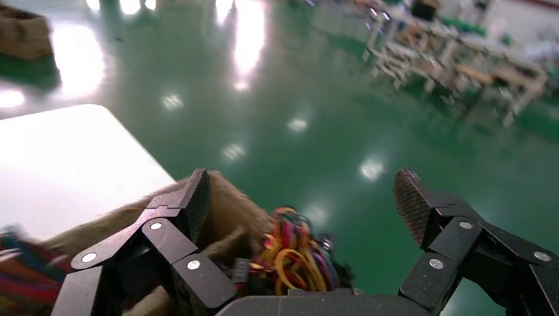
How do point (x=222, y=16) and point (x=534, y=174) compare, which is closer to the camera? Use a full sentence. Comparing point (x=222, y=16) and point (x=534, y=174), the smaller distance from the camera belongs to point (x=534, y=174).
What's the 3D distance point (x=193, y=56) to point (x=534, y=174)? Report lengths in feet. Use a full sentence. Measured point to point, point (x=193, y=56) and point (x=534, y=174) are 11.4 feet apart.
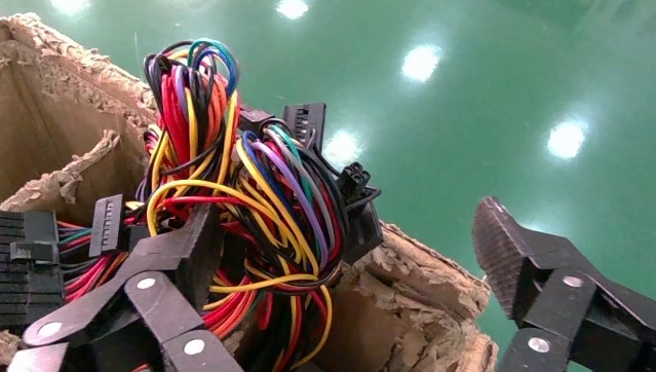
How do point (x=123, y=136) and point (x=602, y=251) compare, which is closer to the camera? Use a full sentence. Comparing point (x=123, y=136) and point (x=602, y=251), the smaller distance from the camera belongs to point (x=123, y=136).
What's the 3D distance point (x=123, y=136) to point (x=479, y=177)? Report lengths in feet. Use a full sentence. Measured point to point, point (x=123, y=136) and point (x=479, y=177) are 5.0 feet apart.
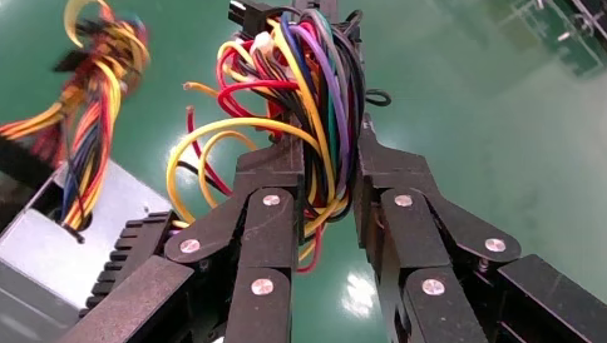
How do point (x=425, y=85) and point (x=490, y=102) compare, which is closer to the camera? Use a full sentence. Comparing point (x=425, y=85) and point (x=490, y=102), the smaller distance from the camera belongs to point (x=425, y=85).
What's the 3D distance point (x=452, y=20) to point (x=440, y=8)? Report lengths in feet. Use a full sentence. Measured point to point, point (x=452, y=20) and point (x=440, y=8) are 0.5 feet apart.
